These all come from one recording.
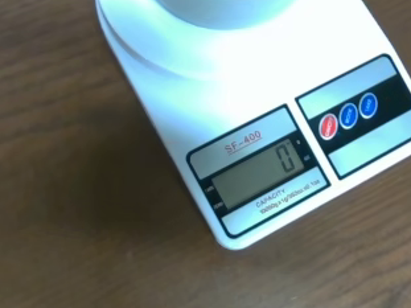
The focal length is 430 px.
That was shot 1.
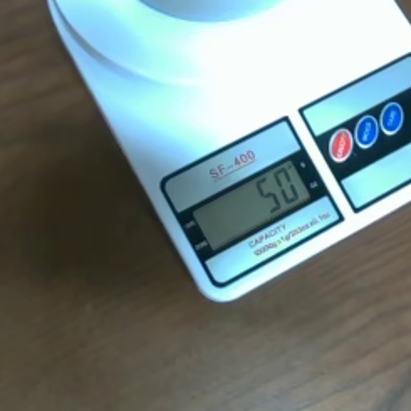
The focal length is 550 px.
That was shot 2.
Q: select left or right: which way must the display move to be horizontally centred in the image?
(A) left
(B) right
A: (A) left
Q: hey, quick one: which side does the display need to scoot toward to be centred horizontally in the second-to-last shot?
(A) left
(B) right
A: (A) left
